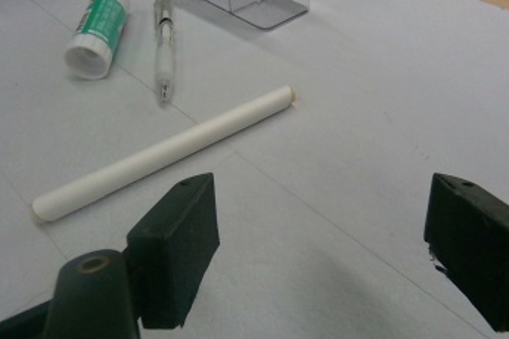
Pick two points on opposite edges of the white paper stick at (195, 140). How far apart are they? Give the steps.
True size: about 14.5 cm
Opposite edges: (35, 213), (294, 96)
Size in the image = sqrt((294 - 35)^2 + (213 - 96)^2) = 284 px
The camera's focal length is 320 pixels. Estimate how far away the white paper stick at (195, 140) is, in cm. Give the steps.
Depth = focal length * true size / size in the image = 320 * 14.5 / 284 = 16.3 cm
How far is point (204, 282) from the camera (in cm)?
13.5
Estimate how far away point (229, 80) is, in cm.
22.1
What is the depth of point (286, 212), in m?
0.157
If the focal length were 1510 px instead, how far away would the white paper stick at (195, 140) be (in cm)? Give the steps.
Depth = focal length * true size / size in the image = 1510 * 14.5 / 284 = 77.1 cm
